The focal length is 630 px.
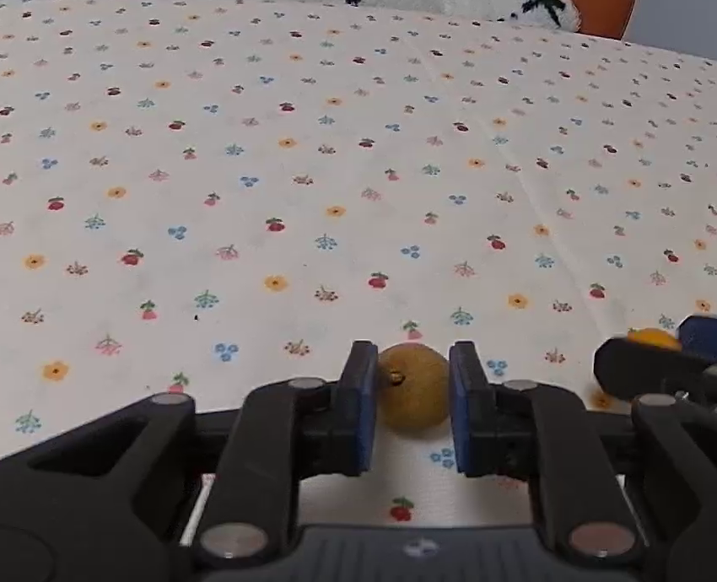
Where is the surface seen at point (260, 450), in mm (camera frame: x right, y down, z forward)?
(-14, 23, 87)

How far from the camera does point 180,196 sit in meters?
0.242

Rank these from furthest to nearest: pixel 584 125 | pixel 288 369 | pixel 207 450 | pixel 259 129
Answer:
1. pixel 584 125
2. pixel 259 129
3. pixel 288 369
4. pixel 207 450

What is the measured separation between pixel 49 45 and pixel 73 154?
0.375 ft

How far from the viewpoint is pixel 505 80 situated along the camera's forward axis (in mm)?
360

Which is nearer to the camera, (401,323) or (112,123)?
(401,323)

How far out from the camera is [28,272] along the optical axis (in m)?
0.202

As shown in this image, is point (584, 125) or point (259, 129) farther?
point (584, 125)

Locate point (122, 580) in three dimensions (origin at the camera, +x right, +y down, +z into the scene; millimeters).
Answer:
(-24, 30, 56)

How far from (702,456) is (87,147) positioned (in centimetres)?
25.9

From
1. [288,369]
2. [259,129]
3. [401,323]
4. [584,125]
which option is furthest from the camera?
[584,125]

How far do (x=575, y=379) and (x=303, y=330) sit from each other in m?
0.095

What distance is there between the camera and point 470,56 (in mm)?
379

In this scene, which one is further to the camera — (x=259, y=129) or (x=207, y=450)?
(x=259, y=129)

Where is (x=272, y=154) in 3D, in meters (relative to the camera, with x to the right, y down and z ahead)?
(-0.039, -0.059, 0.271)

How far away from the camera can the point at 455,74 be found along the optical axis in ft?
1.162

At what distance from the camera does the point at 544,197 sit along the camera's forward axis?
0.281 metres

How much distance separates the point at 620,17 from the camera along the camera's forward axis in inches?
23.28

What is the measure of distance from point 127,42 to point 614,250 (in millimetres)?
283

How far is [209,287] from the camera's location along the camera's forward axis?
0.214 m

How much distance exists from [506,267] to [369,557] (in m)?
0.194

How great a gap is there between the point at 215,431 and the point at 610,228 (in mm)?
224

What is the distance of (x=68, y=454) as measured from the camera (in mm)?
85
